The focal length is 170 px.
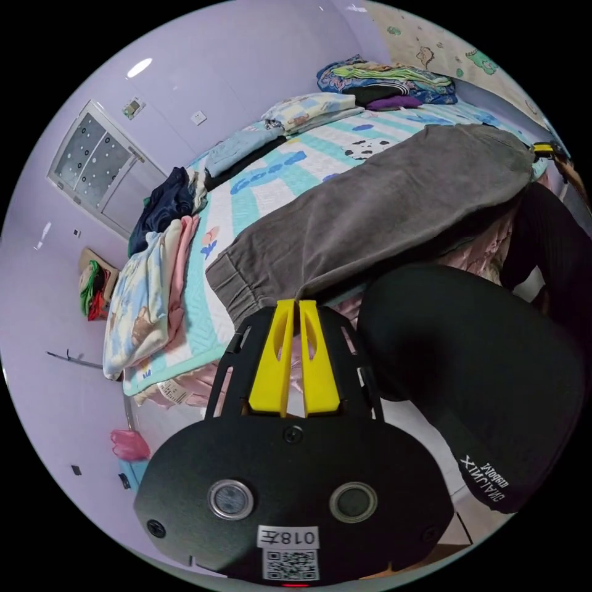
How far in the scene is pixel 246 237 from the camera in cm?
30.9

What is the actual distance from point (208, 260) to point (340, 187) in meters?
0.35

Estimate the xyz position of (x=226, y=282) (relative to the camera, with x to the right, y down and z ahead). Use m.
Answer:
(-0.128, -0.033, 0.292)

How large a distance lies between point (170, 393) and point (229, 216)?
524 mm

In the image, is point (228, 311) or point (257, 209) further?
point (257, 209)

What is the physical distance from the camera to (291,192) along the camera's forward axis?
0.41 m

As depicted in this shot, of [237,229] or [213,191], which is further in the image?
[213,191]

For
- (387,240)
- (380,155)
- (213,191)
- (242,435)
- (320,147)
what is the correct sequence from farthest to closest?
(213,191)
(320,147)
(380,155)
(387,240)
(242,435)

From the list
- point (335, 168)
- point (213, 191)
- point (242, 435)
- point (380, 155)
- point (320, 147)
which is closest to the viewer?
point (242, 435)

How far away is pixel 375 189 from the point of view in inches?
10.86

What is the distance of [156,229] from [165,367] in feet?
1.83

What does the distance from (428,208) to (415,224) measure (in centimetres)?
6.4

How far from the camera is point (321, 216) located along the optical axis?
290 millimetres

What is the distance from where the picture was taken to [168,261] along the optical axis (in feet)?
1.27

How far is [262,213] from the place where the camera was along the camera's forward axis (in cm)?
40.8

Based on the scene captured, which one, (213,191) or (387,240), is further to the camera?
(213,191)

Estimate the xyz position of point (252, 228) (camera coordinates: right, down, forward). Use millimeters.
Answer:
(-89, -141, 316)

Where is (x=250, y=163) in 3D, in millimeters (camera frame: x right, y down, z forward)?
(-222, -640, 642)

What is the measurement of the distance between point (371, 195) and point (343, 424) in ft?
1.14

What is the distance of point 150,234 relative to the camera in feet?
1.59

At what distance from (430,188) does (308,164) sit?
1.255 feet

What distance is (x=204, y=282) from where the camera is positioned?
1.226ft

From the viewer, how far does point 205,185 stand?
0.67 metres
